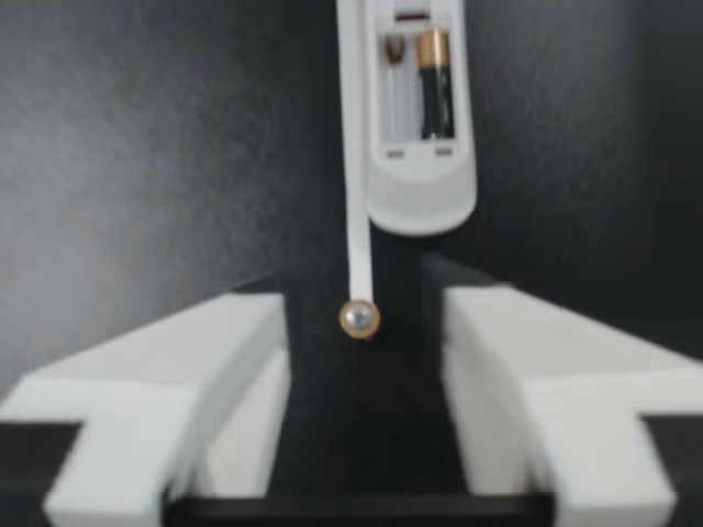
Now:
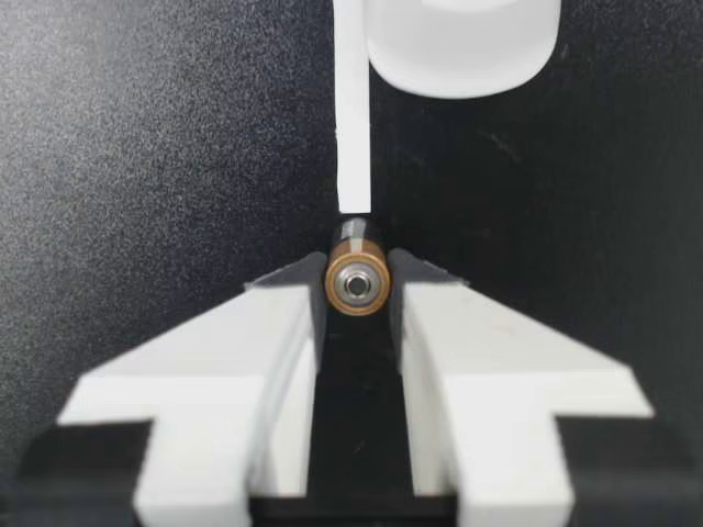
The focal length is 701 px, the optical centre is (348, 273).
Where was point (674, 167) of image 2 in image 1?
[560, 276]
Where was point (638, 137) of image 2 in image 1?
[534, 258]
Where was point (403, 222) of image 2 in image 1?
[392, 313]
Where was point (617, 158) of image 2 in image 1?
[523, 271]
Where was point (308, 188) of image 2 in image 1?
[332, 293]
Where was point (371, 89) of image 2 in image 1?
[371, 234]
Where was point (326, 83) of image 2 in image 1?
[343, 231]
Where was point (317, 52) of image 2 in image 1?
[338, 213]
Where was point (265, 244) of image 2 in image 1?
[304, 328]
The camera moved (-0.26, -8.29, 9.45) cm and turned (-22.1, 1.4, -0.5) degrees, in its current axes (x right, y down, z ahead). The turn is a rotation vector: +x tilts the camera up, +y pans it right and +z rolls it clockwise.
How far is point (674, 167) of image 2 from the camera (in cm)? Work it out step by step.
Same point in image 1: (560, 276)
Lens distortion: small
Without the rotation = (560, 276) rotated by (22.1, -1.4, 0.5) degrees = (558, -5)
Shift in y = -5 - 167 = -172 px
Pixels from centre = -5 - 273 = -278 px
Depth = (focal length × move down - pixels from centre × move ahead) / shift = (701 × (-8.29) - (-278) × 9.45) / (-172) = (-5811.29 - (-2627.1)) / (-172) = -3184.19 / (-172) = 18.5 cm
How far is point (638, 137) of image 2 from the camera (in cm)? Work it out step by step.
Same point in image 1: (534, 258)
Lens distortion: small
Without the rotation = (534, 258) rotated by (22.1, -1.4, 0.5) degrees = (532, -26)
Shift in y = -26 - 137 = -163 px
Pixels from centre = -26 - 273 = -299 px
Depth = (focal length × move down - pixels from centre × move ahead) / shift = (701 × (-8.29) - (-299) × 9.45) / (-163) = (-5811.29 - (-2825.55)) / (-163) = -2985.74 / (-163) = 18.3 cm
